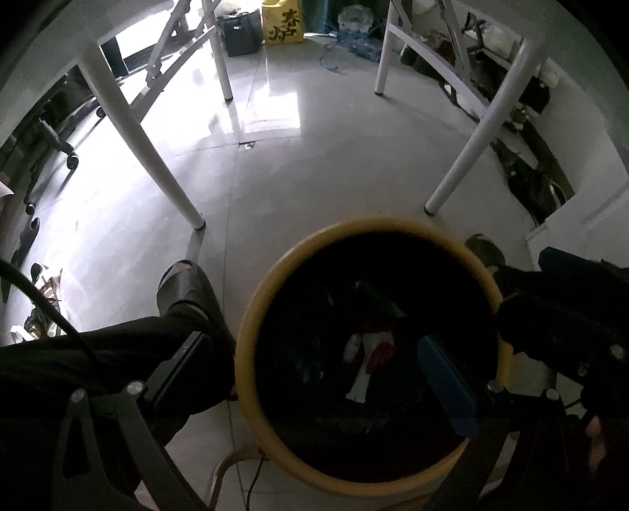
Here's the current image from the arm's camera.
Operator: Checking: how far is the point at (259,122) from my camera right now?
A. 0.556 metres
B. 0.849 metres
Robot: A
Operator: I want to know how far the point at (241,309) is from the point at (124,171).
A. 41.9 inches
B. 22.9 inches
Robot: B
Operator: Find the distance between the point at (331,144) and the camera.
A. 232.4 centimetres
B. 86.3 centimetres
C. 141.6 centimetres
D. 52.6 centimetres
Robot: D
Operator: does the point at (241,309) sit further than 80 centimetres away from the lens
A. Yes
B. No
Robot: B
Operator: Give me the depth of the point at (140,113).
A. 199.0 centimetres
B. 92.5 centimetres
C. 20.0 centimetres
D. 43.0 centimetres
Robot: C
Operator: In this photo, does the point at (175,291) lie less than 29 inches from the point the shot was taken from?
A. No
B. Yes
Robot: B
